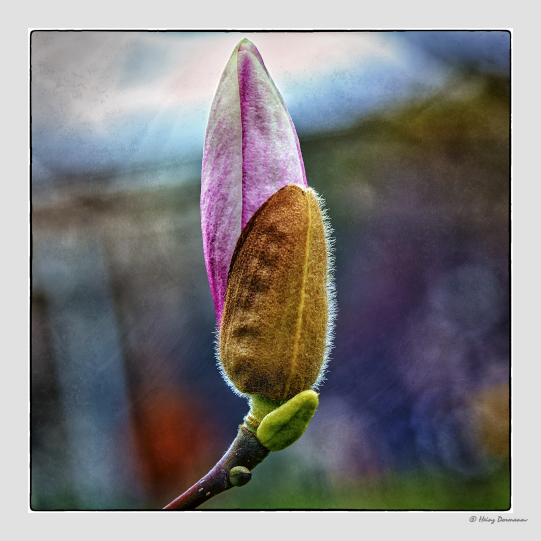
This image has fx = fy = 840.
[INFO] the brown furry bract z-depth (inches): 6
